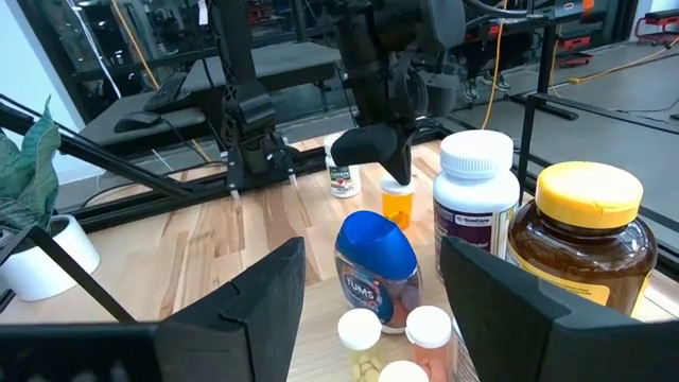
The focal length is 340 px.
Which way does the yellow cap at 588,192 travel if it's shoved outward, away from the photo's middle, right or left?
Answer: right
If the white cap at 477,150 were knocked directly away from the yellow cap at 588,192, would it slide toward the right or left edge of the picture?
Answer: left
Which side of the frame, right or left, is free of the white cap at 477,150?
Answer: left
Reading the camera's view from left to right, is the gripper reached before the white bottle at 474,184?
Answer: yes
